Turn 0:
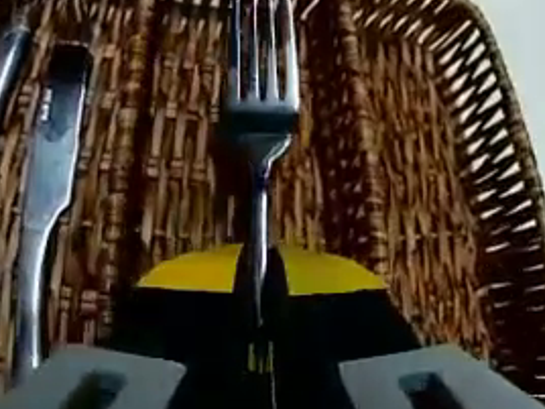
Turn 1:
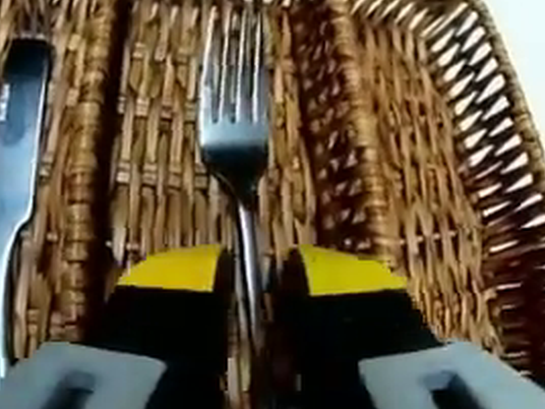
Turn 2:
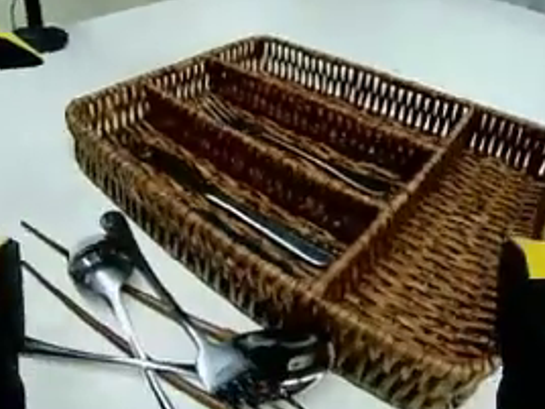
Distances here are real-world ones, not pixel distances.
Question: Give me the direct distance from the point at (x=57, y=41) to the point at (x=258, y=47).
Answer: 0.30 meters

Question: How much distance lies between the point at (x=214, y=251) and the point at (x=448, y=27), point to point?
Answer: 0.63 meters

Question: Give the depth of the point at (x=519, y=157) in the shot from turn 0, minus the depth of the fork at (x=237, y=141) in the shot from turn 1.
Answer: 0.03 meters

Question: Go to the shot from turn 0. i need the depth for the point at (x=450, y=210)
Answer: 0.20 meters

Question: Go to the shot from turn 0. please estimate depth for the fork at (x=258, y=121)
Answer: 0.14 meters

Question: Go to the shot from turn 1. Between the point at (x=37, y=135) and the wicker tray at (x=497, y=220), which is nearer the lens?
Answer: The point at (x=37, y=135)

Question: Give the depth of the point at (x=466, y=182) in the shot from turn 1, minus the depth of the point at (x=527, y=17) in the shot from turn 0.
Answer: -0.10 meters

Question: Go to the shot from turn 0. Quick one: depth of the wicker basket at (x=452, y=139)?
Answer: 0.21 meters

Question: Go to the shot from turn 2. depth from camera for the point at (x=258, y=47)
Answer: 0.46 meters

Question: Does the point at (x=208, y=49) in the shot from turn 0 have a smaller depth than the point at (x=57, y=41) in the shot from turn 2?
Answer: Yep

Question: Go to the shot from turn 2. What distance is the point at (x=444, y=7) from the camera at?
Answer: 0.77 meters

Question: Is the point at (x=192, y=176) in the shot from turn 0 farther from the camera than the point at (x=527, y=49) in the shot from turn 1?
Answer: Nope

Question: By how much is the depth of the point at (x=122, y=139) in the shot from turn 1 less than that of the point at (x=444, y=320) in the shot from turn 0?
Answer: 0.03 meters

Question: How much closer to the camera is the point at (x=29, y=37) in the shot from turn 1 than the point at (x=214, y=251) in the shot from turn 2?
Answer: 0.09 meters

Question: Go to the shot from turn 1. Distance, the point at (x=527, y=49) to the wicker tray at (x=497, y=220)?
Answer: 0.16 meters

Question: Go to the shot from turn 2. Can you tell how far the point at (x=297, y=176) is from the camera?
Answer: 0.29 meters

